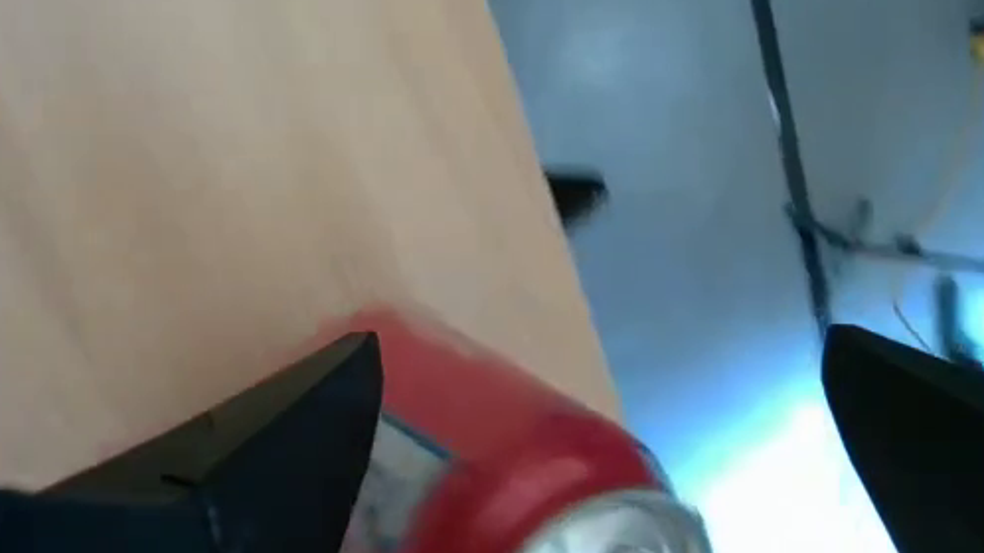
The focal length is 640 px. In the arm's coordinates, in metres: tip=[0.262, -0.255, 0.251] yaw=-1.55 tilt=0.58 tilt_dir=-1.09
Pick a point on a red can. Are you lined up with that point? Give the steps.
Red can: at (498, 478)
Spot straight below the gripper: (397, 283)
Offset right in the picture ≈ -0.013 m (measured parallel to the ground, though from here the point appears right of the landing spot)
Offset up in the picture ≈ -0.022 m
Picture right, in the arm's axes = (cos(yaw), sin(yaw)) = (cos(-1.55), sin(-1.55)) = (0.021, -1.000)
Picture up, in the arm's axes = (-sin(yaw), cos(yaw)) = (1.000, 0.021)
Move = offset right * picture right + offset up * picture up = -0.013 * (0.021, -1.000) + (-0.022) * (1.000, 0.021) = (-0.022, 0.013) m
New position = tip + move = (0.262, -0.255) + (-0.022, 0.013) = (0.240, -0.242) m
Length of the move = sqrt((-0.022)^2 + 0.013^2) = 0.026 m
Lined up (within 0.02 m)? 0.026 >= 0.02, so no
